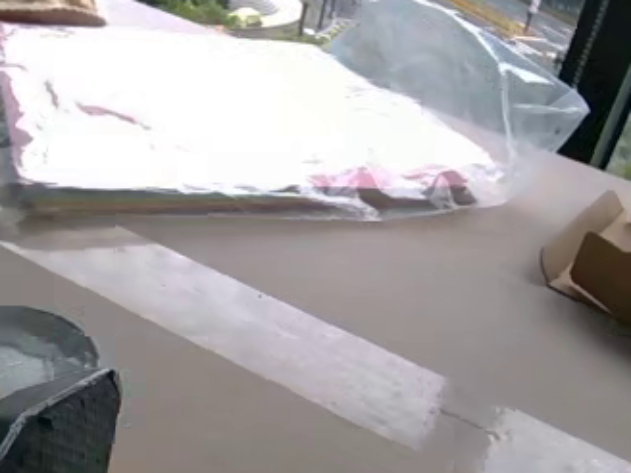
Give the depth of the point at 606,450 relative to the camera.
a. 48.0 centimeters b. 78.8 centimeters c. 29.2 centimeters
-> c
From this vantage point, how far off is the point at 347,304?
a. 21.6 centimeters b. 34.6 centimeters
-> b
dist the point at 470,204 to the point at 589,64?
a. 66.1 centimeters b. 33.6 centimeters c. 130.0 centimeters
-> b
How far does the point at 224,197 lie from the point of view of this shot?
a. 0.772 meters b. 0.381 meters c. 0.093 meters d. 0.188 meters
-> b
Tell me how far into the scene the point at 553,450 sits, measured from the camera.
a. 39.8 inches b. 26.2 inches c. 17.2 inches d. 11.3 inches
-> d
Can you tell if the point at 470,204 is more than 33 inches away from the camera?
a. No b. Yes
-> a
